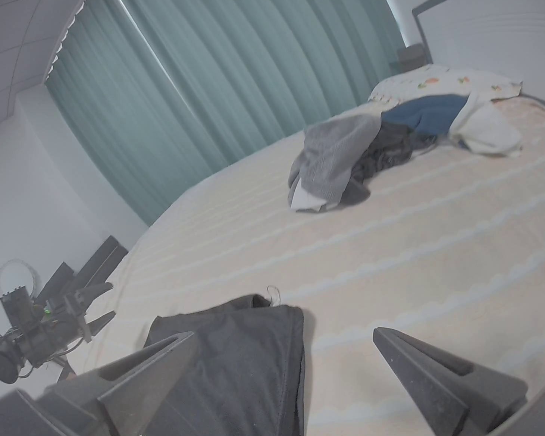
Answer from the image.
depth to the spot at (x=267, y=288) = 28 cm
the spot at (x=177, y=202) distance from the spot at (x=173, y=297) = 119 cm
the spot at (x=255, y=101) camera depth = 140 cm
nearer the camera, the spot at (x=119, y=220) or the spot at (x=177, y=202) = the spot at (x=177, y=202)
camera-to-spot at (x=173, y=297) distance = 40 cm
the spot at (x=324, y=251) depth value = 28 cm
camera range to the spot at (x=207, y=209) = 79 cm
